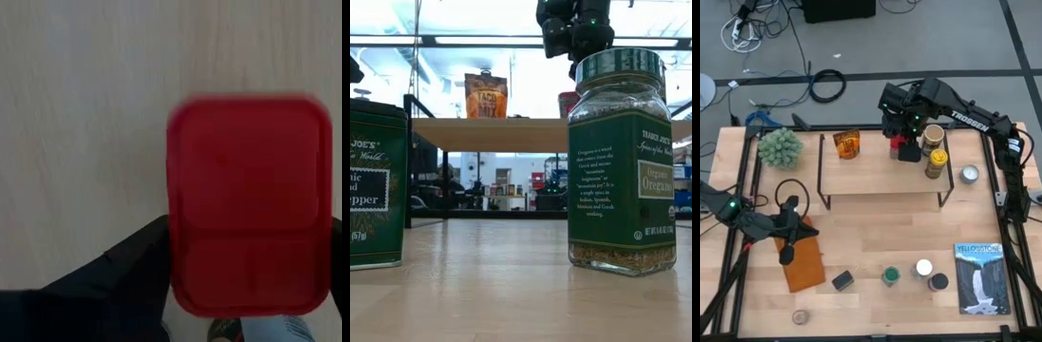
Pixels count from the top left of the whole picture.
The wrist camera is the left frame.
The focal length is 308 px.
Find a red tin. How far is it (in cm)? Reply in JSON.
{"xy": [185, 228], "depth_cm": 8.8}
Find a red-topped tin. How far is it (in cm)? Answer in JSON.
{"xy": [249, 205], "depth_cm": 8.7}
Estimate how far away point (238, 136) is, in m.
0.084
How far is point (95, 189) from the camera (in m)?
0.316
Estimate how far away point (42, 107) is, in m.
0.297
